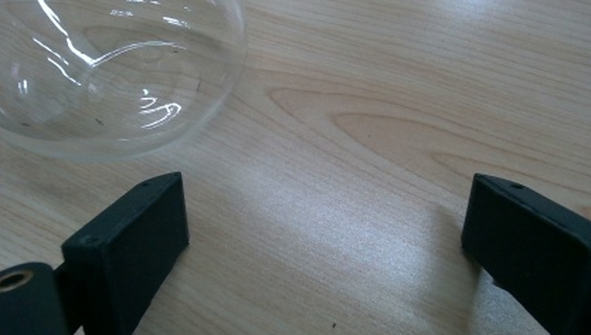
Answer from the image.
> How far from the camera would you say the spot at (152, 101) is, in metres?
about 0.124 m
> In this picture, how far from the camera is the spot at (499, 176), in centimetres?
about 11.0 cm
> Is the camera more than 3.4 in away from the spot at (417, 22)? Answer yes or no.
yes
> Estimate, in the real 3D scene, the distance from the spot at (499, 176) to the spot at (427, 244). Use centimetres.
about 4.0 cm
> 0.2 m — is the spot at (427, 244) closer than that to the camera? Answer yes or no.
yes
